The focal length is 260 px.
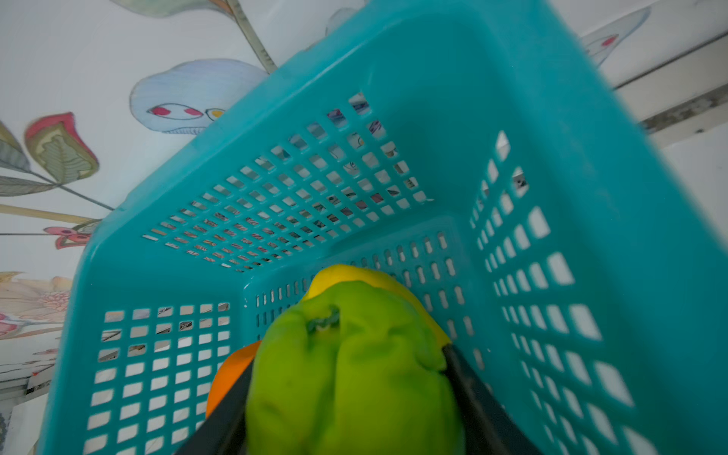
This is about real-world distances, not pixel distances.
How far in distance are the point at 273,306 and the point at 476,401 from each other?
0.172 metres

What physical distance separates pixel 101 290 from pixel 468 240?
0.219 meters

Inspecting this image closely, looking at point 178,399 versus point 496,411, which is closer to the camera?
point 496,411

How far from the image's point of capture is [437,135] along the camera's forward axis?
114mm

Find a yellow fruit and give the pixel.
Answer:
(355, 276)

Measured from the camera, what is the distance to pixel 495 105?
0.262ft

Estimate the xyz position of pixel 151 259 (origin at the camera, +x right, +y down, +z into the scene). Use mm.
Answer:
(-134, 28, 169)

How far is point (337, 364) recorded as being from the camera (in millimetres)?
68

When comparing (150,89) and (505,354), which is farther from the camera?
(505,354)

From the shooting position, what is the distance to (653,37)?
13.1 cm

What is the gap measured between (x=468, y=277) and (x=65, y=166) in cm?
21.8

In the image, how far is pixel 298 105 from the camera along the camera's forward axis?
0.321 ft

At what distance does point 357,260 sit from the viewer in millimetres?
175

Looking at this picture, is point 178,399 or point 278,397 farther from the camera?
point 178,399

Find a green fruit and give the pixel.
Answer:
(351,355)

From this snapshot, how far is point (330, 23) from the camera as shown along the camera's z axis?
0.099 metres

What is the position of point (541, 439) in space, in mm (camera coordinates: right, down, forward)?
(87, 97, 118)

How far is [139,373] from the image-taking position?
15.8cm

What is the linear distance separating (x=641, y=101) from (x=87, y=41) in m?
0.249
